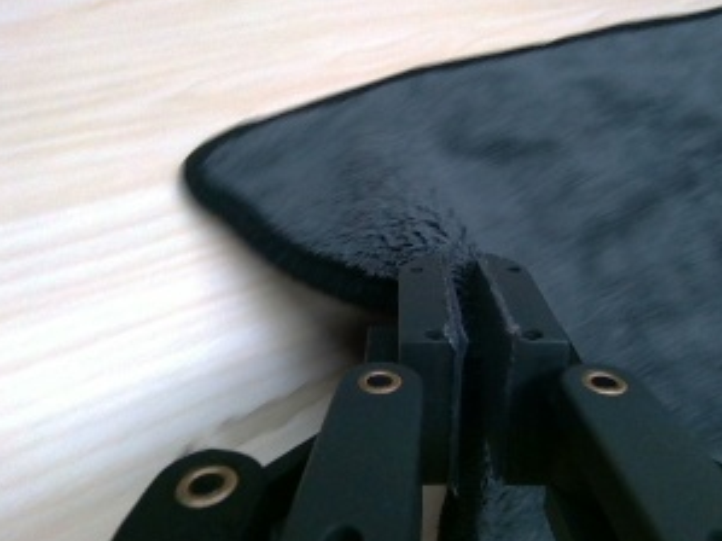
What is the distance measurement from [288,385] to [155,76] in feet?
0.48

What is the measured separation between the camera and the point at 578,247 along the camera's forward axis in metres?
0.19

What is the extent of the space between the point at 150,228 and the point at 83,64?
0.09 meters

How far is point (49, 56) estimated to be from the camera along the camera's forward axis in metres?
0.22

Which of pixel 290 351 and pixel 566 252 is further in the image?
pixel 566 252

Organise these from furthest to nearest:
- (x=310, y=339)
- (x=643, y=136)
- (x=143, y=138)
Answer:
(x=643, y=136), (x=143, y=138), (x=310, y=339)

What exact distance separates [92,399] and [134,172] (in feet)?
0.27

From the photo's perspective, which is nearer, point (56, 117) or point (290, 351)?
point (290, 351)

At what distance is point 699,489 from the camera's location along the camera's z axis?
48 mm

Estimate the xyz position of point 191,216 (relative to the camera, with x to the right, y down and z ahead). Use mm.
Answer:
(-58, -19, 187)

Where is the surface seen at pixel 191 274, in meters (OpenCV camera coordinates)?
(-0.054, 0.001, 0.175)

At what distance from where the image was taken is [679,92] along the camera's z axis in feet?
0.85

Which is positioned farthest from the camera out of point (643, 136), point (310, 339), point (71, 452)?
point (643, 136)

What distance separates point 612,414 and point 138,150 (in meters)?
0.19

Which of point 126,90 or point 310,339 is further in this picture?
point 126,90

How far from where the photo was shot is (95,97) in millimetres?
213

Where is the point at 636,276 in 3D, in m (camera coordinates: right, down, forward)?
(0.103, 0.002, 0.187)

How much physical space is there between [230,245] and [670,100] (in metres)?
0.23

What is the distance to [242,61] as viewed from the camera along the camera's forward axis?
0.23m

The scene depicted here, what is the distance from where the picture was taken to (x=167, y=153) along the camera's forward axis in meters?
0.20

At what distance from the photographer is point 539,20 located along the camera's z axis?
0.29m

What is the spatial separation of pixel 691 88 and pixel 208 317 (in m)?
0.27

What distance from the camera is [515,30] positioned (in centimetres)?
28.2
